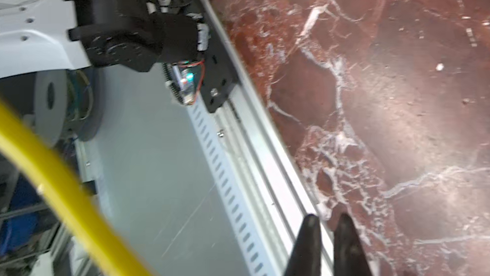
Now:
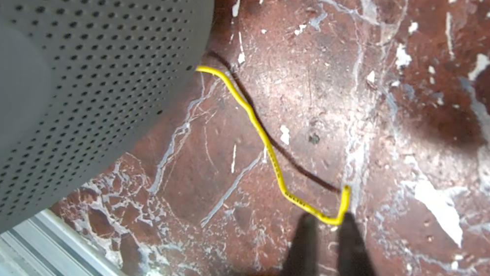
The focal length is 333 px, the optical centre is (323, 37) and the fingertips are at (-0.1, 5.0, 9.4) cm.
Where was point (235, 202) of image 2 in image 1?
[454, 249]
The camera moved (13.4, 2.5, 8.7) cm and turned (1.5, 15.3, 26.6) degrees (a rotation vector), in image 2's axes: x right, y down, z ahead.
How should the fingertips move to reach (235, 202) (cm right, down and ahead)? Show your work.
In image 1: (454, 249)
Lens distortion: small
With the camera's turn undone = (454, 249) rotated by (-1.5, -15.3, -26.6) degrees = (437, 184)
Parallax in x = 437 - 235 = 202 px
Pixels from centre = 437 - 323 = 114 px
Depth = (focal length × move right - pixels from centre × move ahead) / parallax = (333 × 13.4 - 114 × 8.7) / 202 = (4462.2 - 991.8) / 202 = 3470.4 / 202 = 17.2 cm
Right of the camera ≈ -4.5 cm
Down from the camera ≈ 8.0 cm
From the fingertips = (right, down, depth) - fingertips = (-4.5, 8.0, 17.2) - (-0.1, 5.0, 9.4) = (-4.4, 3.0, 7.8) cm
Is that point where the fingertips would close? no
